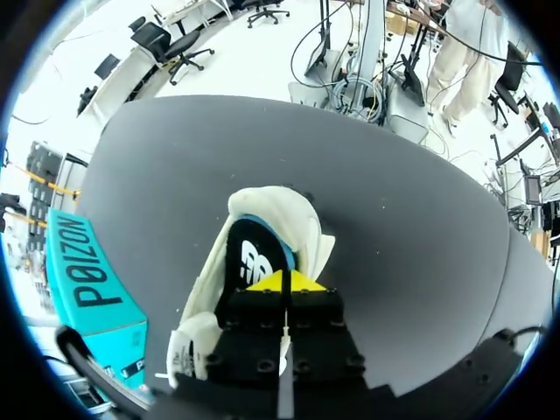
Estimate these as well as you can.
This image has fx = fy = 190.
Pick the farther one: the point at (433, 172) or the point at (320, 72).
the point at (320, 72)
Please determine whether the point at (314, 153) is closer to the camera than the black insole at (255, 263).
nope
How far back from the lens is the point at (317, 207), in mm?
207 mm
What's the z-distance of the point at (153, 184) from the camera, in mm?
263 mm
What distance is the point at (196, 185) from the camera at, in mm?
243 mm
I need the actual distance from the black insole at (255, 263) to the point at (314, 153), not the on-screen one. I need it in mm.
158 mm
From the camera, how far is the point at (294, 159), in mm?
226 mm
